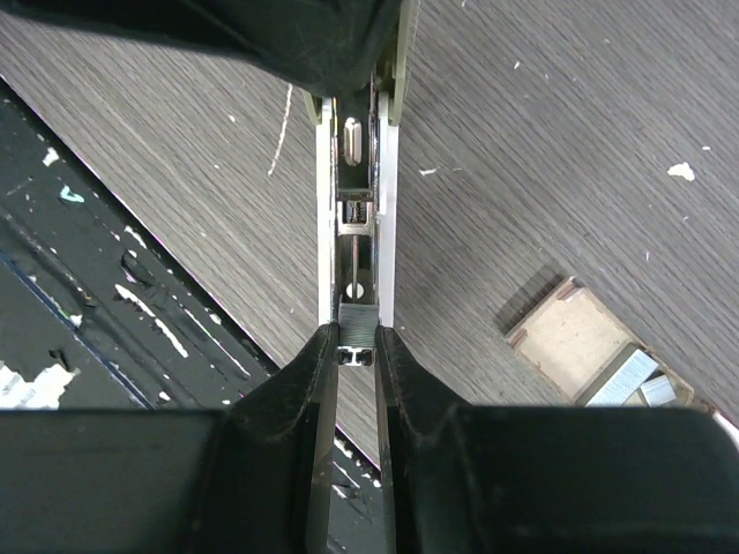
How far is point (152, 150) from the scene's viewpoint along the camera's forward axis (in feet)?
0.705

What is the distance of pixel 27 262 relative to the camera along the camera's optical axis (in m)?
0.228

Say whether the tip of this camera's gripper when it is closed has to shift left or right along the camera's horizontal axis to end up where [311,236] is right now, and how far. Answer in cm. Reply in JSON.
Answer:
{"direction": "left", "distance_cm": 2.2}

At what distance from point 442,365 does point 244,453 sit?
177 millimetres

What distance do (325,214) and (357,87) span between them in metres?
0.053

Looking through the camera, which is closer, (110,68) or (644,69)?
(644,69)

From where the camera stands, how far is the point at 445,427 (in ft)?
0.135

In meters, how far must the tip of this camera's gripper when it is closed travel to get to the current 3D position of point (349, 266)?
0.023

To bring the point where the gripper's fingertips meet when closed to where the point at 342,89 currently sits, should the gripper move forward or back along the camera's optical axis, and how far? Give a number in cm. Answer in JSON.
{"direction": "back", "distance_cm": 4.5}

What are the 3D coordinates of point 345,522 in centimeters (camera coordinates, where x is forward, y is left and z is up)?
(22.7, 0.9, -12.1)

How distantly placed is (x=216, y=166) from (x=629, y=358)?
205 mm

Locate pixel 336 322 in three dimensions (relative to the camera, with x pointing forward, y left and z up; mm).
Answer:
(150, 9, -13)

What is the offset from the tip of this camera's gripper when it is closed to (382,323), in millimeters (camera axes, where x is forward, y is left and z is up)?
(4, -9, 4)

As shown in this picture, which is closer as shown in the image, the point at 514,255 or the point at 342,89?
the point at 342,89

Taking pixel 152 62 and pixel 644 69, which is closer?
pixel 644 69

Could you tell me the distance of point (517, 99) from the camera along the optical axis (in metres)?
0.194

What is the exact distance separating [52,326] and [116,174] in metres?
0.084

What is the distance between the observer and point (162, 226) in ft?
0.718

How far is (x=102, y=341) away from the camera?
0.228 metres

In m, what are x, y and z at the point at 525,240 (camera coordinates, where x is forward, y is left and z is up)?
(0.201, -0.072, 0.018)

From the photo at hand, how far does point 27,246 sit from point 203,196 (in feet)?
0.321

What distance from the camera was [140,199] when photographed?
218 millimetres

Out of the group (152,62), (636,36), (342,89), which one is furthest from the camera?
(152,62)

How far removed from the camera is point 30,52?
0.215 meters

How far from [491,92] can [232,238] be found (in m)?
0.134

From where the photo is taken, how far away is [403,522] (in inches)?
2.63

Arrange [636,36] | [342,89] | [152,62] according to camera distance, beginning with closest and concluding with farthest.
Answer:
[342,89] < [636,36] < [152,62]
